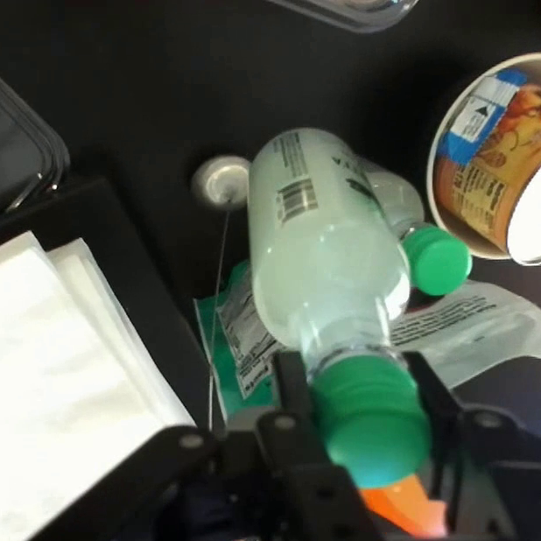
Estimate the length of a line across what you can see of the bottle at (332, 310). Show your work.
Physical size ≈ 4.5 cm
Opposite edges: (275, 338), (408, 274)
Size in the image = √((408 − 275)² + (338 − 274)²) = 148 px
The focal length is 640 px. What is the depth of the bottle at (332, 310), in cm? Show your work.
Distance from the camera = focal length × physical size / size in the image = 640 × 4.5 / 148 = 19.5 cm
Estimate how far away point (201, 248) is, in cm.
41.1
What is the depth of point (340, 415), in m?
0.14
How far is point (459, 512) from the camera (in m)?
0.13
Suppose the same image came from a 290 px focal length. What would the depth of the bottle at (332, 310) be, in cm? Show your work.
Distance from the camera = focal length × physical size / size in the image = 290 × 4.5 / 148 = 8.8 cm
